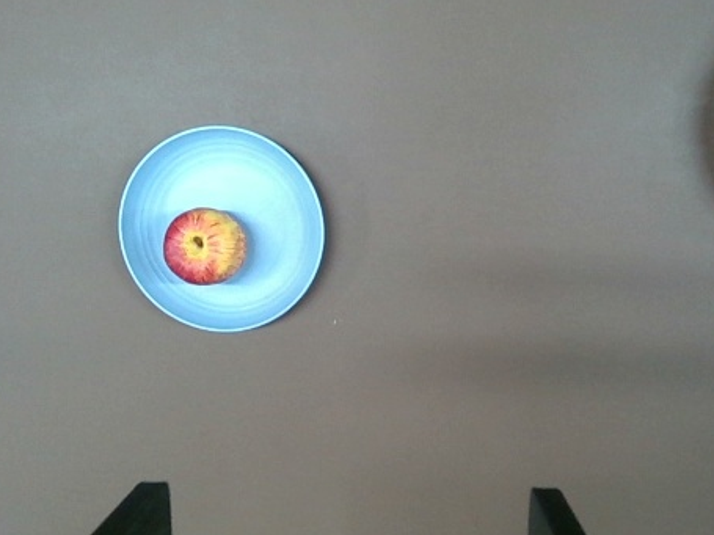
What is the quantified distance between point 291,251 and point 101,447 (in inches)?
11.78

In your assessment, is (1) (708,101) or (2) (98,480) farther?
(2) (98,480)

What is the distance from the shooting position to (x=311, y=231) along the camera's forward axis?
0.602 meters

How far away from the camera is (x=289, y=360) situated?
637 millimetres

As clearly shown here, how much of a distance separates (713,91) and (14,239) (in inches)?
28.04

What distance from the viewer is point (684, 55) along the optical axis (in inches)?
22.87

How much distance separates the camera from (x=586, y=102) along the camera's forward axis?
591 mm

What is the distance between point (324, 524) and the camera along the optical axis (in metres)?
0.660

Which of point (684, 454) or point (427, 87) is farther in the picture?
point (684, 454)

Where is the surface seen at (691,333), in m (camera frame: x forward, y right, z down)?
(0.616, 0.351, 0.069)

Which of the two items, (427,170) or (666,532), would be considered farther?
(666,532)

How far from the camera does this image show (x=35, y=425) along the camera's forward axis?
2.156 ft

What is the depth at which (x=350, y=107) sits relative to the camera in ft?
1.970

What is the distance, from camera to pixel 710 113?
0.587m

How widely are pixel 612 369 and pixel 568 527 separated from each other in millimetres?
551

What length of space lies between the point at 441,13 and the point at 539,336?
335mm

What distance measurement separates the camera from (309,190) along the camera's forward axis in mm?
591

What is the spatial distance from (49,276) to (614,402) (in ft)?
1.979

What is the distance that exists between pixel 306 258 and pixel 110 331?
0.728ft

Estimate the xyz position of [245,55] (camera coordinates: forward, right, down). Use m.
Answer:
(0.598, -0.106, -0.203)

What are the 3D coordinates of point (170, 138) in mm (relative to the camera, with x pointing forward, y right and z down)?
(590, -176, -121)
